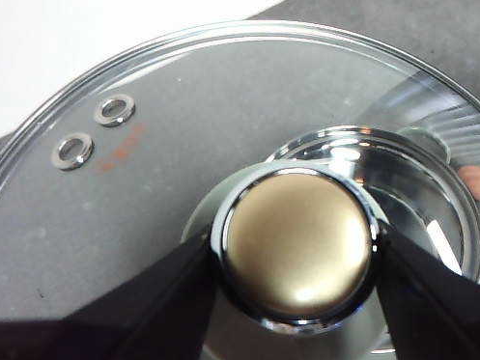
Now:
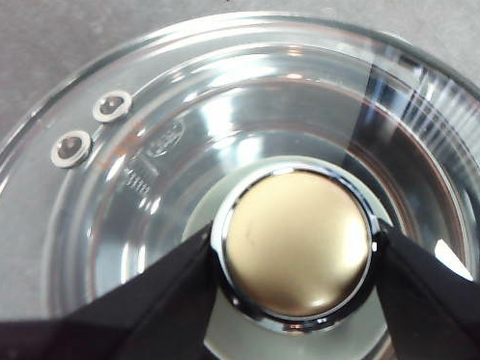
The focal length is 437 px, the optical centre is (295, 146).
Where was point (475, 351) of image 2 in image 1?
on the gripper
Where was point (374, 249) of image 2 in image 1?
moved
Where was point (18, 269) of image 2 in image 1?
hidden
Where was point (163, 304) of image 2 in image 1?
on the gripper
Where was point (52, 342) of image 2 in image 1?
on the gripper
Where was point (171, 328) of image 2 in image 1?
on the gripper
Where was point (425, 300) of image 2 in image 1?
on the gripper
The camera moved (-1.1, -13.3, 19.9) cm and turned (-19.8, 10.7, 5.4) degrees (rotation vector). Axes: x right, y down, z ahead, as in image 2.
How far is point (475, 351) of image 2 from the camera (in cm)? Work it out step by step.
In image 1: it moves with the camera, so can't triangulate
Estimated depth ~ 7.0 cm
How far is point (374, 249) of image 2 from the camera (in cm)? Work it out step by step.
In image 1: it moved, so can't triangulate
Estimated depth ~ 11.4 cm
